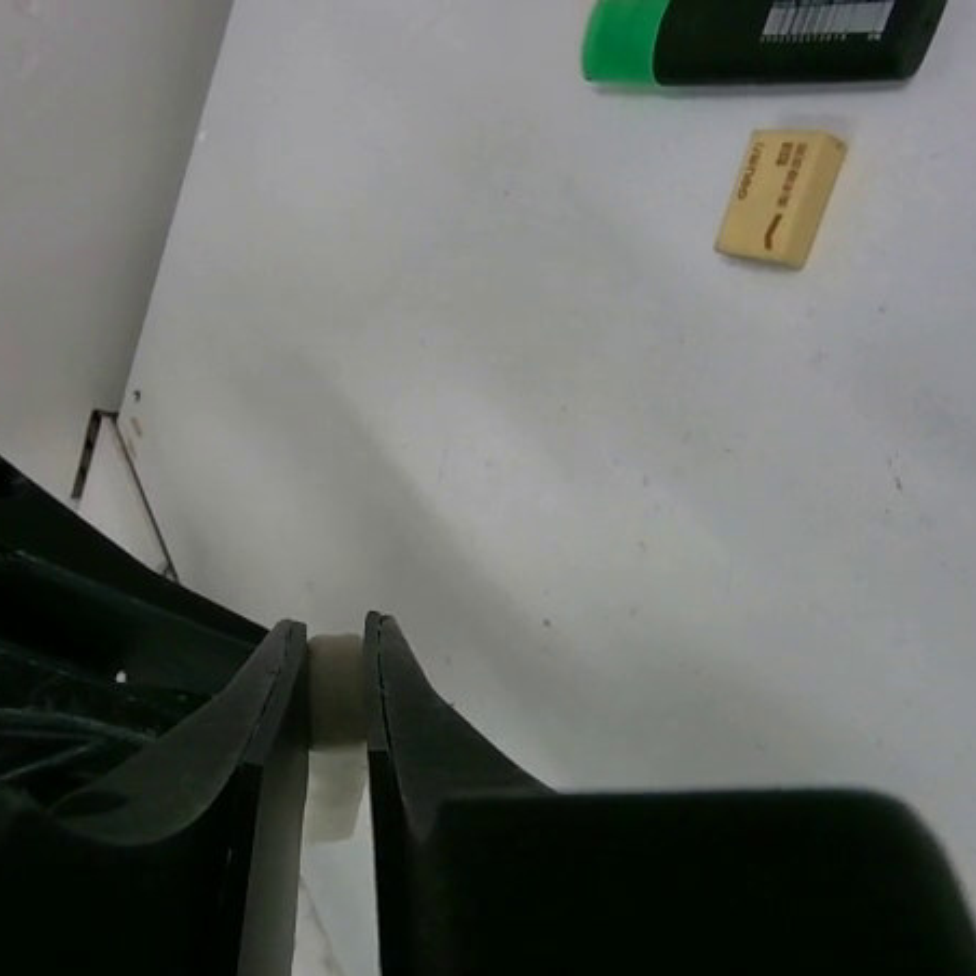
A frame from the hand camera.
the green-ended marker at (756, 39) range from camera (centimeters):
22.3
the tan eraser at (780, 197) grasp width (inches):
0.9
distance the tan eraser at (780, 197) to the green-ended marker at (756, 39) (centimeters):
4.4
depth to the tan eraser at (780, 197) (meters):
0.218
